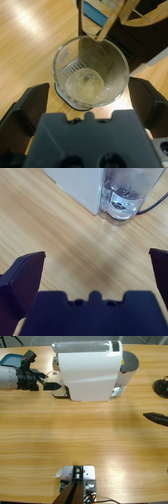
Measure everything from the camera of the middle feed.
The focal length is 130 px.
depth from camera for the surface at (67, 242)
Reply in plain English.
Measured from the camera, the surface at (67, 242) is 288 millimetres away.
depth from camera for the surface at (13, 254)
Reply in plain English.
Measured from the camera, the surface at (13, 254) is 281 millimetres away.
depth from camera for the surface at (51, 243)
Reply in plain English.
Measured from the camera, the surface at (51, 243) is 287 millimetres away.
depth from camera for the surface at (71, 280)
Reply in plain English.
Measured from the camera, the surface at (71, 280) is 262 millimetres away.
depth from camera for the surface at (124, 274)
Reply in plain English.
Measured from the camera, the surface at (124, 274) is 263 millimetres away.
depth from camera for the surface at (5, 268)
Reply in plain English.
Measured from the camera, the surface at (5, 268) is 272 millimetres away.
